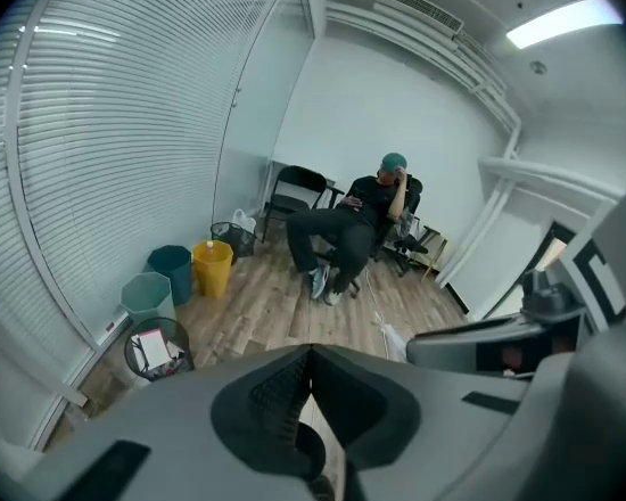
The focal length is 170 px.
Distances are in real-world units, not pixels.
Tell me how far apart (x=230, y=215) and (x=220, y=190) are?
331 mm

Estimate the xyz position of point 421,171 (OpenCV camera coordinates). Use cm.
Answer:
(136.0, -101.2, 185.4)

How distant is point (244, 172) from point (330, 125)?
111.9cm

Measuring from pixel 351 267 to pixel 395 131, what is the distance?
1.785m

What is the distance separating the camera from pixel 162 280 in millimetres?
570

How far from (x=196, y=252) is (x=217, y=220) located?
51.9 centimetres

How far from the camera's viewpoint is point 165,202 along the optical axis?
665 mm

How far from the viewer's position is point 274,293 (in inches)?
43.28

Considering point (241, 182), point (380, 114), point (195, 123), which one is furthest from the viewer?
point (380, 114)

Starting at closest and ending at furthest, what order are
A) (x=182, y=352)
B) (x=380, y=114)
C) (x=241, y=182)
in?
1. (x=182, y=352)
2. (x=241, y=182)
3. (x=380, y=114)

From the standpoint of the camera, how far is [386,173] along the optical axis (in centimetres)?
119.7

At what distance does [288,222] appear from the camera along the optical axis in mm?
1109

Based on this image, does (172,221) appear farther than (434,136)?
No

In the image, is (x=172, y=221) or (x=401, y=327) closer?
(x=172, y=221)

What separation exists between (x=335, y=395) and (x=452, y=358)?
0.090m

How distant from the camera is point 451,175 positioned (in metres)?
1.835

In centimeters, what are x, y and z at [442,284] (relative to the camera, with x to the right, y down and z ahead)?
(204.3, 50.0, 228.7)

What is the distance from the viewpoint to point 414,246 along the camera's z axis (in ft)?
6.385

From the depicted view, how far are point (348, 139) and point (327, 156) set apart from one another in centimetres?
31.6

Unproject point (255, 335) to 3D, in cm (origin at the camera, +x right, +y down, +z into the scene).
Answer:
(-30.1, 44.3, 79.9)

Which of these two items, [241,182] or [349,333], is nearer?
[349,333]

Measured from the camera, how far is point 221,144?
0.912 m

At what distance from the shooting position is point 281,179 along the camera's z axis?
4.426ft
